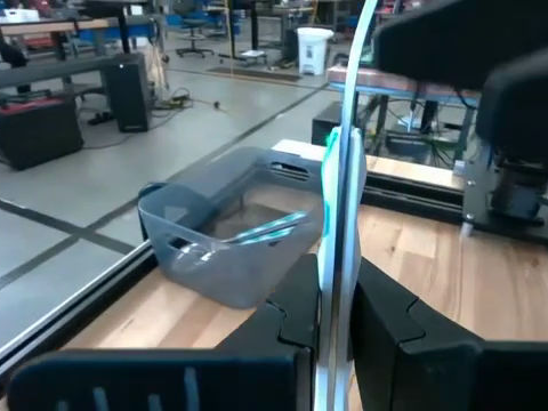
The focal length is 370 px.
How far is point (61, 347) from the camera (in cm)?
30.5
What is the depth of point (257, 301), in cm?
35.5
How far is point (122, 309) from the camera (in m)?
0.344
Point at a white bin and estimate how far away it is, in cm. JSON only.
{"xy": [314, 35], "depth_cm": 473.4}
